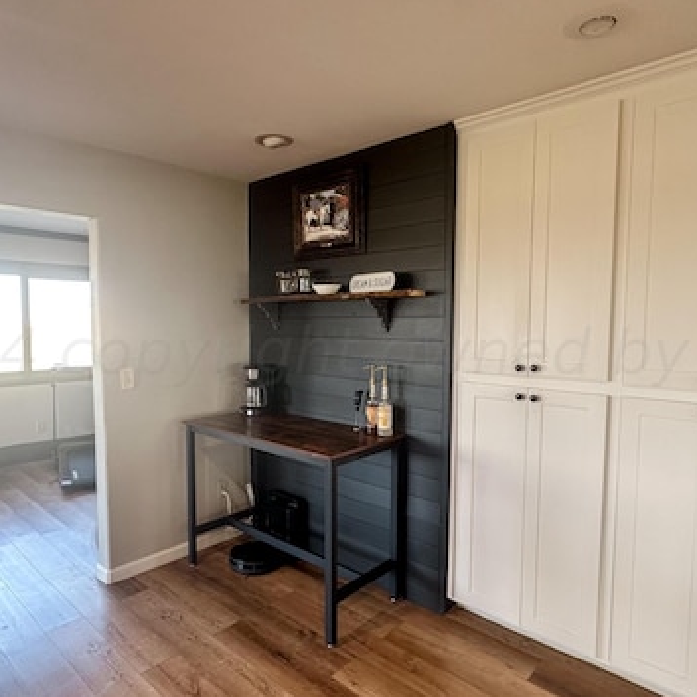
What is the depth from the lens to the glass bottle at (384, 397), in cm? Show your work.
Edges: (386, 366), (383, 437)
True span parallel to the image plane: about 37.3 cm
Apparent span = sqrt((386 - 383)^2 + (437 - 366)^2) = 71 px
Focal length: about 500 px
Depth = focal length * true span / apparent span = 500 * 37.3 / 71 = 262.7 cm
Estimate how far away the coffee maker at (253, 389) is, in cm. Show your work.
Edges: (256, 364), (255, 413)
True span parallel to the image plane: about 31.9 cm
Apparent span = sqrt((256 - 255)^2 + (413 - 364)^2) = 49 px
Depth = focal length * true span / apparent span = 500 * 31.9 / 49 = 325.5 cm
